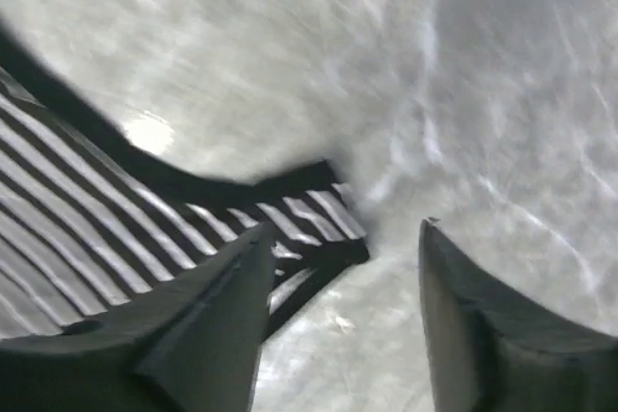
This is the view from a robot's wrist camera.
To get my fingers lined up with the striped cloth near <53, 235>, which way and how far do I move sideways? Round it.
Just about 12 cm left.
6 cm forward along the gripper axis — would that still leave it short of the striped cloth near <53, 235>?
no
